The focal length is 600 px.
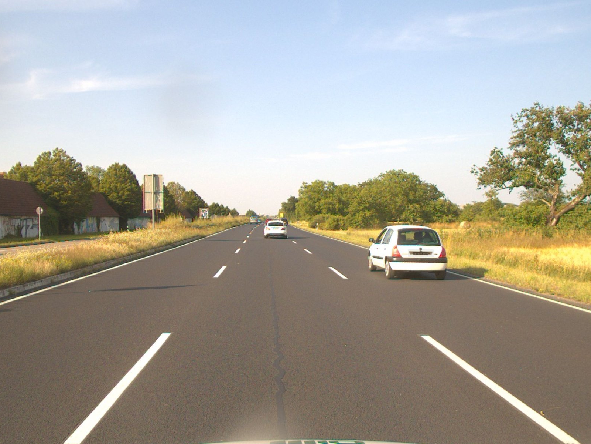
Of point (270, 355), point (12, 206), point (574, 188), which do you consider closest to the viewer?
point (270, 355)

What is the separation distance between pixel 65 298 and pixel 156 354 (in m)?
5.49

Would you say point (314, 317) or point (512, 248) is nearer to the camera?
point (314, 317)

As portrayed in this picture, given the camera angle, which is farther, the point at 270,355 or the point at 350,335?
the point at 350,335

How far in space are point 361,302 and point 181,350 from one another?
514cm

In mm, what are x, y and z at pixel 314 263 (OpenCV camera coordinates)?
(683, 1432, 21660)

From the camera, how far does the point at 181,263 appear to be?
20850 mm

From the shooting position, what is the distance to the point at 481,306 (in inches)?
435

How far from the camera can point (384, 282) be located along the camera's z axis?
50.2 feet

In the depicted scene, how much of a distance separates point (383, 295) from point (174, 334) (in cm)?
564

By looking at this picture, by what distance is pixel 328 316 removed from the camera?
9.78 metres

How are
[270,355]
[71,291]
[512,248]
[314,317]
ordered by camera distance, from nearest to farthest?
1. [270,355]
2. [314,317]
3. [71,291]
4. [512,248]

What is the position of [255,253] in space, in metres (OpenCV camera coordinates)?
(-1.86, 1.38, 27.40)

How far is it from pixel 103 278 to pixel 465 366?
11481mm

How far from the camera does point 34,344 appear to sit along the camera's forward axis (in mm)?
7364

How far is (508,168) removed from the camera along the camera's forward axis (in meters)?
41.0

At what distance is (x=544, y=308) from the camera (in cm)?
1084

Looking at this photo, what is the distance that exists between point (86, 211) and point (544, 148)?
2324 inches

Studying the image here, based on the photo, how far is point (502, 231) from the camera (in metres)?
36.6

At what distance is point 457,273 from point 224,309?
9.69 m

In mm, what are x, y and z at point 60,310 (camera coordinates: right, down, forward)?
(-4011, 1445, 10114)

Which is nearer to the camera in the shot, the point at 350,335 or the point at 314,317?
the point at 350,335

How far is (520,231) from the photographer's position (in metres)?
35.0
